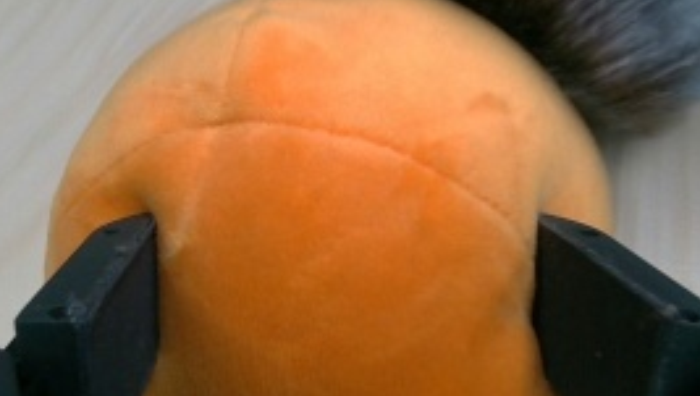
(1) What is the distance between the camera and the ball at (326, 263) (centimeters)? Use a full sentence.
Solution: The distance between the lens and the ball at (326, 263) is 8.1cm.
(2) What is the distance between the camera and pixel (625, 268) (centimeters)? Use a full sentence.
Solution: The distance between the lens and pixel (625, 268) is 7.8cm.
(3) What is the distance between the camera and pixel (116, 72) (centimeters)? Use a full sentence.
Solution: The distance between the lens and pixel (116, 72) is 27.1cm.
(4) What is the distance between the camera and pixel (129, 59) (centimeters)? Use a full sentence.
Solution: The distance between the lens and pixel (129, 59) is 27.9cm.
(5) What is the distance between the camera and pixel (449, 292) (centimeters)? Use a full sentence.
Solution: The distance between the lens and pixel (449, 292) is 8.3cm.
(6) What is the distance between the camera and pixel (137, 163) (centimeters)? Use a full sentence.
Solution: The distance between the lens and pixel (137, 163) is 8.9cm.
